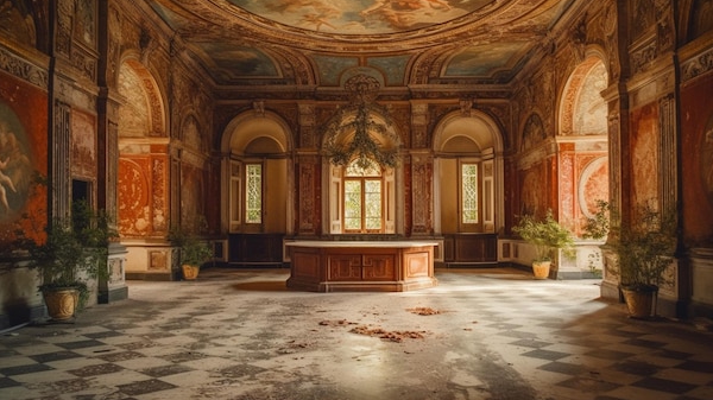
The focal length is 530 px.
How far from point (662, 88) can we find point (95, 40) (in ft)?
31.0

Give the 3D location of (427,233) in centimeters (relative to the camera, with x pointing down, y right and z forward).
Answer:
(109, 231, 1732)

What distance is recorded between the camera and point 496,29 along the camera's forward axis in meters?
12.9

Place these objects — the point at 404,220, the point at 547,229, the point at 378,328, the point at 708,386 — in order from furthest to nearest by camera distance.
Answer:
the point at 404,220 > the point at 547,229 > the point at 378,328 > the point at 708,386

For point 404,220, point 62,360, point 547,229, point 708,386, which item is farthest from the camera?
point 404,220

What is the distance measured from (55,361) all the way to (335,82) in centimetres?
1348

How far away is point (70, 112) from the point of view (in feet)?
28.1

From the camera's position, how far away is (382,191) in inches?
761

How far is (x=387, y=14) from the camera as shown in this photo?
487 inches

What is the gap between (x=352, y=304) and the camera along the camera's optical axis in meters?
9.19

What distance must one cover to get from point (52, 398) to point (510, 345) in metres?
4.43

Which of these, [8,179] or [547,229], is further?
[547,229]

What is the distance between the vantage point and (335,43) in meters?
14.4

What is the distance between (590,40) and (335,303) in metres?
7.22

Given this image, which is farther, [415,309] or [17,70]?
[415,309]

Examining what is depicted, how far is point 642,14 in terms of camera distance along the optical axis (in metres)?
8.64

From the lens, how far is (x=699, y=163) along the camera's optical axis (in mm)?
7194

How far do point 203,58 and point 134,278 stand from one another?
6.43m

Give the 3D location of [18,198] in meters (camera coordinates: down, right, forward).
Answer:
(-0.02, -4.62, 7.31)

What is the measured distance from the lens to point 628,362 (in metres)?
5.12

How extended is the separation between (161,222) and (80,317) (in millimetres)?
5317

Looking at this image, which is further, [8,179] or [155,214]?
[155,214]

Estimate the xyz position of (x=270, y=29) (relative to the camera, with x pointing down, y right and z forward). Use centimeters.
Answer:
(-421, -211, 1309)
